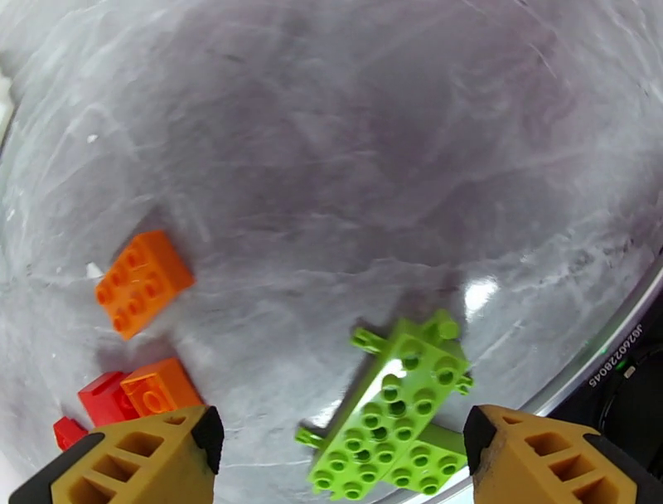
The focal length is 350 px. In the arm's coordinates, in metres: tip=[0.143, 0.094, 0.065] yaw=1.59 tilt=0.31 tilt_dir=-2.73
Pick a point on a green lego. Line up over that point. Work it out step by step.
Green lego: pixel (398, 406)
Where the gripper would land: (361, 348)
Error right in the picture ≈ 0.018 m
Error up in the picture ≈ -0.022 m
Picture right, in the arm's axes = (cos(yaw), sin(yaw)) = (cos(1.59), sin(1.59)) = (-0.019, 1.000)
Picture up, in the arm's axes = (-sin(yaw), cos(yaw)) = (-1.000, -0.019)
Move = error right * picture right + error up * picture up = 0.018 * (-0.019, 1.000) + (-0.022) * (-1.000, -0.019) = (0.022, 0.018) m
Goal = tip + move = (0.143, 0.094) + (0.022, 0.018) = (0.165, 0.112) m
Distance to move = sqrt(0.022^2 + 0.018^2) = 0.028 m
Lined up already (within 0.02 m)? 0.028 >= 0.02, so no
